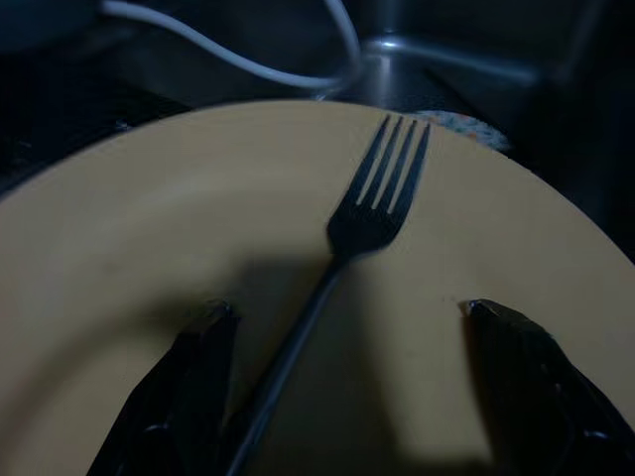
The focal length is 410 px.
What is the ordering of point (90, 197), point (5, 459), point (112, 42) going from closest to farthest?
point (5, 459), point (90, 197), point (112, 42)

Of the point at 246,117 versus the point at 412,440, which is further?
the point at 246,117

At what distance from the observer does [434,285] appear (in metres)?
0.118

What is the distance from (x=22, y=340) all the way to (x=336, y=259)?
8.9 centimetres

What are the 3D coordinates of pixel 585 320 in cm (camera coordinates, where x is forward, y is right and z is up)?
(10.3, 6.8, -2.2)

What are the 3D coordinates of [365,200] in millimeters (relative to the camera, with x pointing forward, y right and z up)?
(136, 15, 12)

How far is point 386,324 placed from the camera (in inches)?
4.40

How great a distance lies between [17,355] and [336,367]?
0.084 m

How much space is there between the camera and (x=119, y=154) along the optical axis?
0.140 metres

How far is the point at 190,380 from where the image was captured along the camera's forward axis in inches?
3.07

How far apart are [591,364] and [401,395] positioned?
0.047 meters

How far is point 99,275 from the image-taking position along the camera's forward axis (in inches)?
4.87

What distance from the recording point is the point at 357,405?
9.8cm

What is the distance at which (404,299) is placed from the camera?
0.381 feet

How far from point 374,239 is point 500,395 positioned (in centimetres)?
5.6

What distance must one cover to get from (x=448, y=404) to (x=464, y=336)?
0.061 feet

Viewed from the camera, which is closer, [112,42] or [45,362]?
[45,362]

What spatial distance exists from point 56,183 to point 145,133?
0.034 meters

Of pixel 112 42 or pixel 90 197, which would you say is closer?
pixel 90 197

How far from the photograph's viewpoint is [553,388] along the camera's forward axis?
7.3 centimetres

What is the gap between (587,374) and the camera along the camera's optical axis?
0.096m

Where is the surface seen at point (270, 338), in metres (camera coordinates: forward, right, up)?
(0.112, -0.014, -0.029)

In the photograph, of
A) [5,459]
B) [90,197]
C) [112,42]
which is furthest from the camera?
[112,42]
